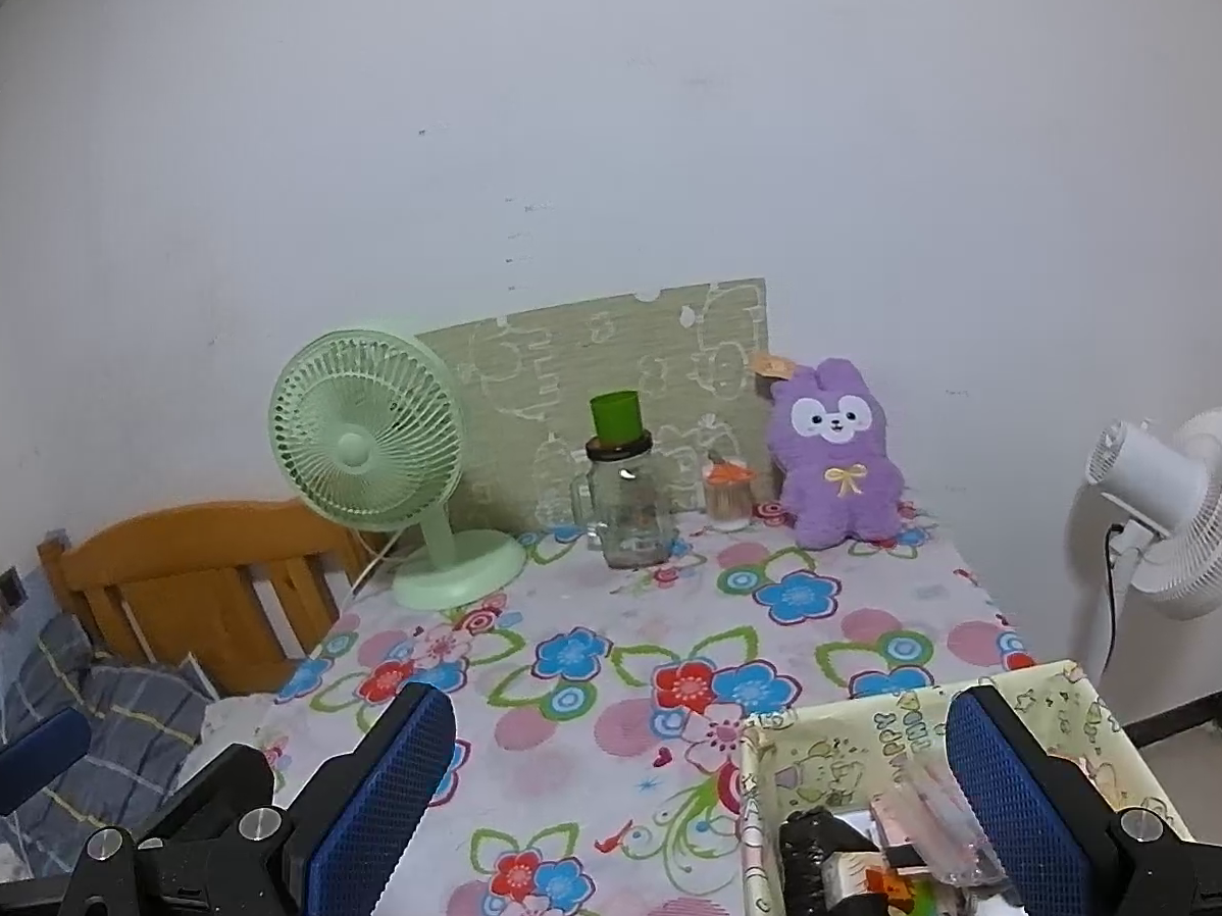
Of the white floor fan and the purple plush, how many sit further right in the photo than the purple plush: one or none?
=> one
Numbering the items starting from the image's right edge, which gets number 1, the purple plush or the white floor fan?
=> the white floor fan
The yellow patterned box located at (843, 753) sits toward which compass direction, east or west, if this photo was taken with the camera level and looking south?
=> west
